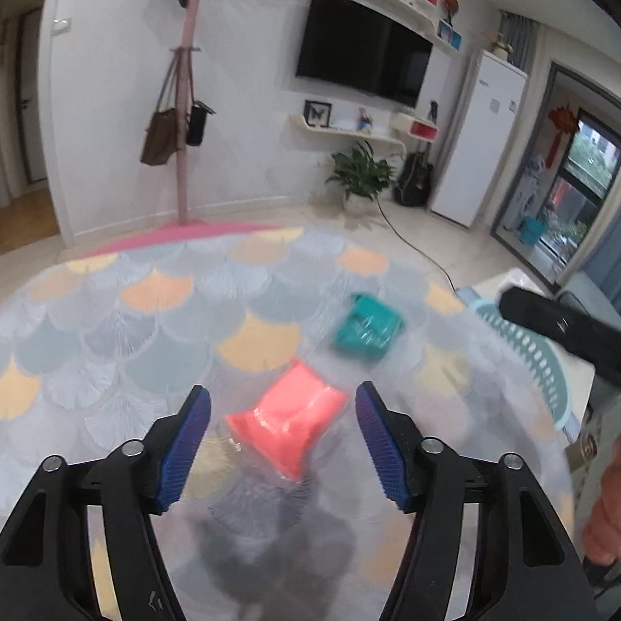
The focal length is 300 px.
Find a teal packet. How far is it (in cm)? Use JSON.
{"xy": [367, 329], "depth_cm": 19.6}
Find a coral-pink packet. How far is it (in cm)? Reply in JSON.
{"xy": [288, 420], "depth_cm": 15.2}
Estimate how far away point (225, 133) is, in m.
1.365
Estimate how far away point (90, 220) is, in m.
1.323
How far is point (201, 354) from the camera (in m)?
0.193
